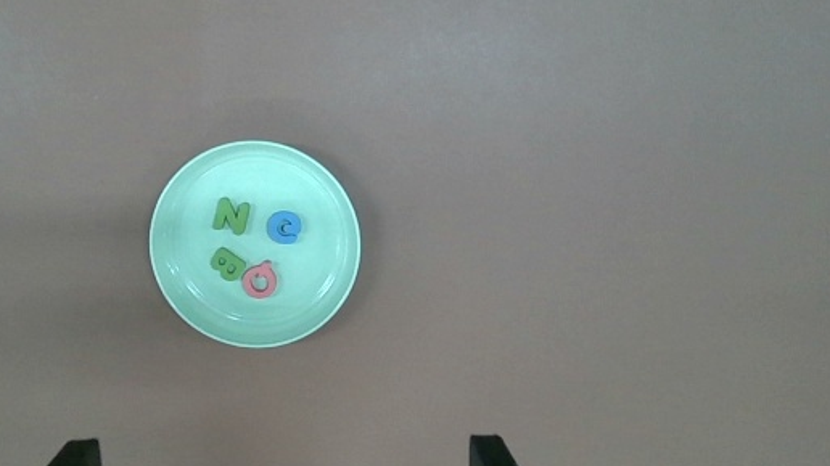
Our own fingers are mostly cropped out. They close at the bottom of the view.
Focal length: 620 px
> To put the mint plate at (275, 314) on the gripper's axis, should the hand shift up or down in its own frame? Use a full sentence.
To aim directly at the mint plate at (275, 314), the end effector must shift, in its own frame, down.
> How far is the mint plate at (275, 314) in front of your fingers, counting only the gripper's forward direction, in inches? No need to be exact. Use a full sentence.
Only counting the approach direction, the mint plate at (275, 314) is forward of the fingertip plane by 17in.
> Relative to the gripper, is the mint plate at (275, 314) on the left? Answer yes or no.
yes
